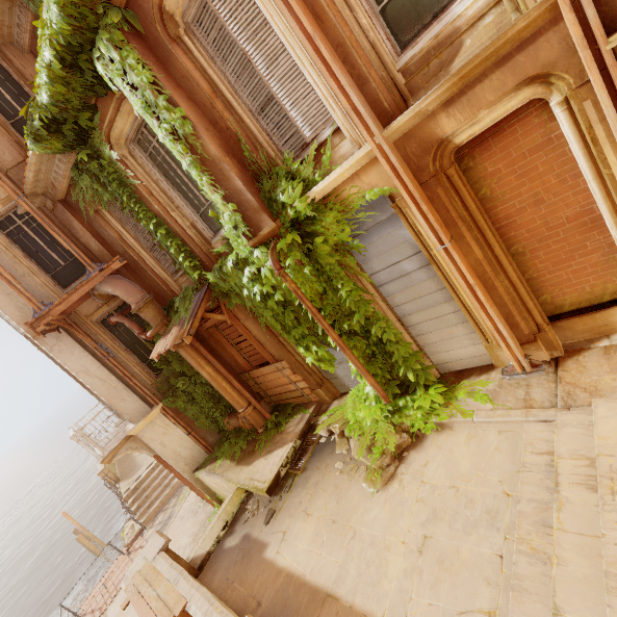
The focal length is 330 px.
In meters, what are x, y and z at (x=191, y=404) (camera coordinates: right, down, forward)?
(-3.84, 3.15, 10.93)

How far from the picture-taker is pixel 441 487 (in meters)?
5.26

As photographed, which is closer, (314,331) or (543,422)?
(543,422)

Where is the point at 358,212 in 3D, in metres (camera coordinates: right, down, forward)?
(0.85, -1.64, 5.69)

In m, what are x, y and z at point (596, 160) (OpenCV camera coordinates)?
(3.45, -1.77, 4.00)

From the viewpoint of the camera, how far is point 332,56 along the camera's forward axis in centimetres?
422

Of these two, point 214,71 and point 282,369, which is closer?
point 214,71

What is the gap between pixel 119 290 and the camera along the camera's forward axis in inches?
343

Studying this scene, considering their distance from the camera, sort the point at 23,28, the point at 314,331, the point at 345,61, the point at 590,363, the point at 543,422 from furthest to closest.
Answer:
the point at 23,28, the point at 314,331, the point at 590,363, the point at 543,422, the point at 345,61

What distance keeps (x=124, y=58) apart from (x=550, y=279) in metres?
7.57

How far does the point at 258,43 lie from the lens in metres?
4.81

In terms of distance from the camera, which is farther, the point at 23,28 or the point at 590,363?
the point at 23,28

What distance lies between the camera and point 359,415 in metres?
7.50

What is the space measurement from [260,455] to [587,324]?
7841 mm

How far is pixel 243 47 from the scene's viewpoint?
4836mm

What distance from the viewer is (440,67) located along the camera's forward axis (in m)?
4.17

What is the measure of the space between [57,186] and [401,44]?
28.2 feet

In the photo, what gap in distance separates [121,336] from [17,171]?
214 inches

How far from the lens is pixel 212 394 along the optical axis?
10926mm

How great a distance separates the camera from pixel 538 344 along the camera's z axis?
5.53 metres

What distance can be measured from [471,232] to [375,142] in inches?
78.0

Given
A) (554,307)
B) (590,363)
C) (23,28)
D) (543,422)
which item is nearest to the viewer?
(543,422)

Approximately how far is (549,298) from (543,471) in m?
2.72
